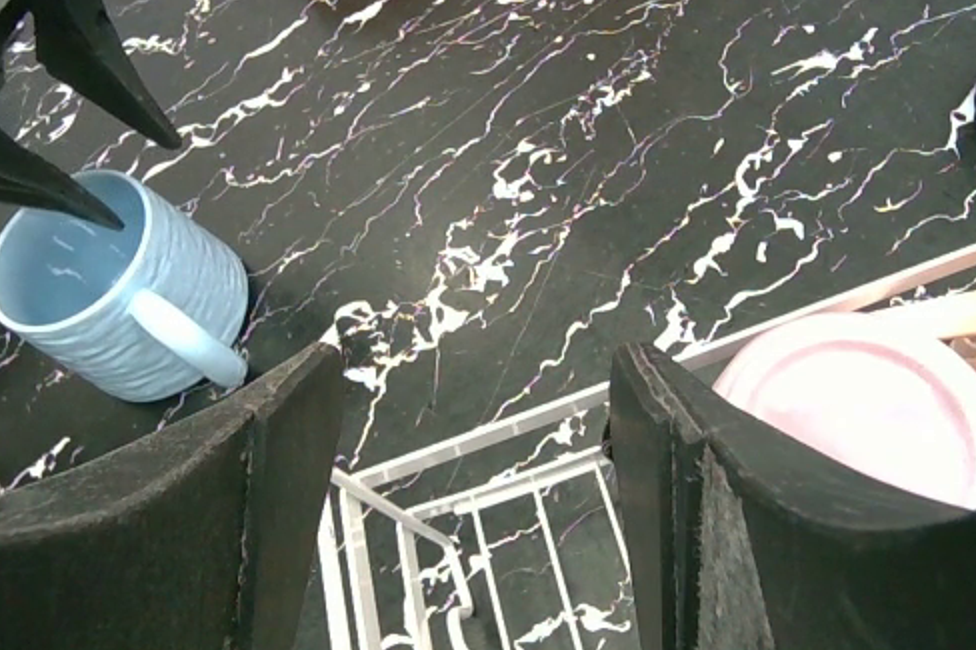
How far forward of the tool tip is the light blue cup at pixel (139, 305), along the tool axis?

13.9 cm

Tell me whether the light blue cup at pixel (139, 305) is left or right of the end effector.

Left

